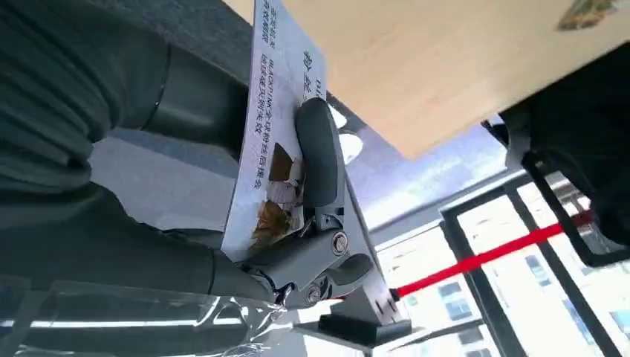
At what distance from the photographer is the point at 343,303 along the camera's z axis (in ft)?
3.727

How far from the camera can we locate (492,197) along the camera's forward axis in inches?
122.43

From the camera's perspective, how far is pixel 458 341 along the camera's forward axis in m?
2.993

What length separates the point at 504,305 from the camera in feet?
9.138

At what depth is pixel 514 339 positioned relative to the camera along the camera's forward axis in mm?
2661

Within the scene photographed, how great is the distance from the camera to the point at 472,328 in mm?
2946

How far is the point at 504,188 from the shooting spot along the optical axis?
10.198 ft

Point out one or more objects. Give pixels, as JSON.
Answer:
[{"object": "card", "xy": [271, 134]}]
